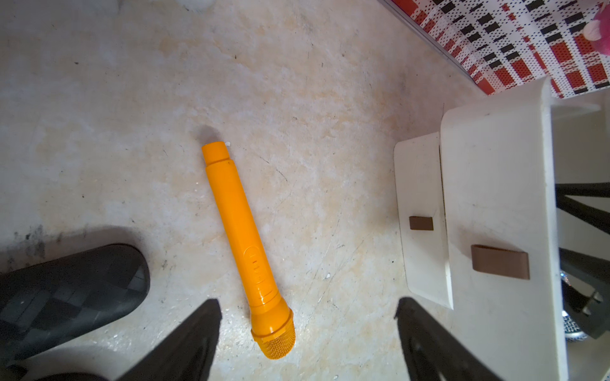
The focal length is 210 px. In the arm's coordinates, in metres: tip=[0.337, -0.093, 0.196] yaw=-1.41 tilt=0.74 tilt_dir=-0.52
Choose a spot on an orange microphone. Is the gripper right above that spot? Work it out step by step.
Orange microphone: at (242, 237)
Where the gripper would land: (236, 249)
Gap right in the picture ≈ 0.006 m
Gap up in the picture ≈ 0.012 m
Picture right, in the arm's axes = (cos(yaw), sin(yaw)) = (cos(-1.41), sin(-1.41)) = (0.160, -0.987)
Picture up, in the arm's axes = (-sin(yaw), cos(yaw)) = (0.987, 0.160)
Move = gap right × picture right + gap up × picture up = 0.006 × (0.160, -0.987) + 0.012 × (0.987, 0.160) = (0.013, -0.004) m
New position = tip + move = (0.337, -0.093) + (0.013, -0.004) = (0.350, -0.097) m
Length of the move = √(0.013² + (-0.004)²) = 0.014 m
Lined up (within 0.02 m)? 0.014 < 0.02, so yes
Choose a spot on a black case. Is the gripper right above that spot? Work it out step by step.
Black case: at (73, 283)
Where the gripper would land: (236, 249)
Gap right in the picture ≈ -0.121 m
Gap up in the picture ≈ -0.012 m
Picture right, in the arm's axes = (cos(yaw), sin(yaw)) = (cos(-1.41), sin(-1.41)) = (0.160, -0.987)
Picture up, in the arm's axes = (-sin(yaw), cos(yaw)) = (0.987, 0.160)
Move = gap right × picture right + gap up × picture up = -0.121 × (0.160, -0.987) + (-0.012) × (0.987, 0.160) = (-0.031, 0.118) m
New position = tip + move = (0.337, -0.093) + (-0.031, 0.118) = (0.306, 0.025) m
Length of the move = √((-0.031)² + 0.118²) = 0.122 m
Lined up (within 0.02 m)? 0.122 ≥ 0.02, so no
